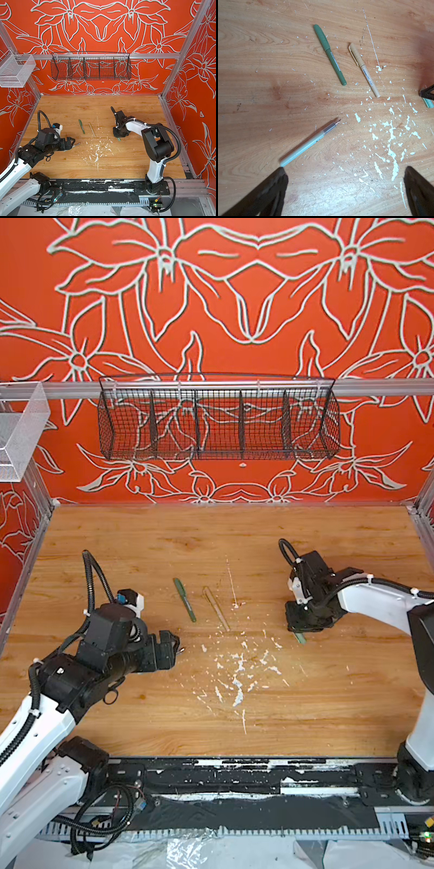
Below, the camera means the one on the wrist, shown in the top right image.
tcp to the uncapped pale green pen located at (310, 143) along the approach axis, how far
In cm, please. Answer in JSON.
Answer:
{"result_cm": 10.1}
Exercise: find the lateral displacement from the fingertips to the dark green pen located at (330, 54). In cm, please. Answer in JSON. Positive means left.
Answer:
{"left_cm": 2.6}
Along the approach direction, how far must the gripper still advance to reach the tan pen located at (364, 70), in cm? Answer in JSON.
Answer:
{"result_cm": 23.0}
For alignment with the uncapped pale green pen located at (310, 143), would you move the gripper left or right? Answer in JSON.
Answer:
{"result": "left"}
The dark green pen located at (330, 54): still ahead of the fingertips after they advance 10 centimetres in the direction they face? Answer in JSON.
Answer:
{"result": true}
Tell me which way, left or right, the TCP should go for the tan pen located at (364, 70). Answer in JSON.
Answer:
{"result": "right"}
